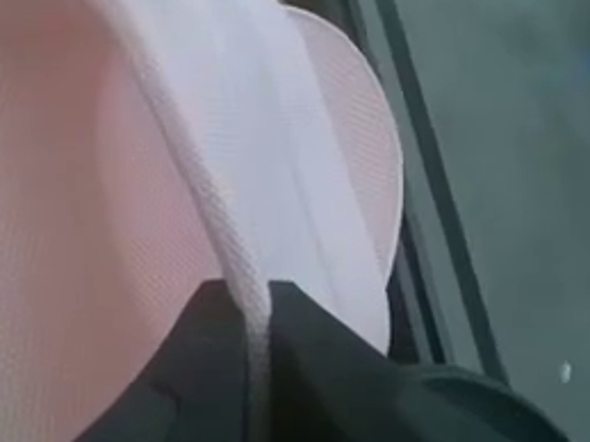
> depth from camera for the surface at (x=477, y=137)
Close to 1.91 meters.
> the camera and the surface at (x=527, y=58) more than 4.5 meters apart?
No
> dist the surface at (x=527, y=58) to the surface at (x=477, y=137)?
0.40 meters
